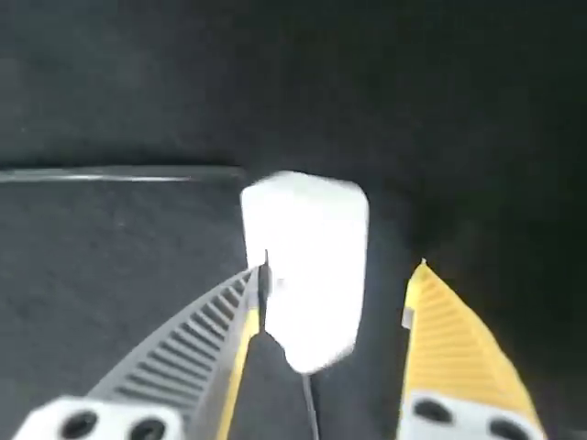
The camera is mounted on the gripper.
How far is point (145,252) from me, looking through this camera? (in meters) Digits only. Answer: 0.138
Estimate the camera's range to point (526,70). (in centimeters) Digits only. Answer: 11.2
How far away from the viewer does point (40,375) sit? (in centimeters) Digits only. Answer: 16.3
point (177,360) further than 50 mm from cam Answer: Yep
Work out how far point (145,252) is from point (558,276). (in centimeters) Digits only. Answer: 13.9
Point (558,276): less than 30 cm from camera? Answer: Yep
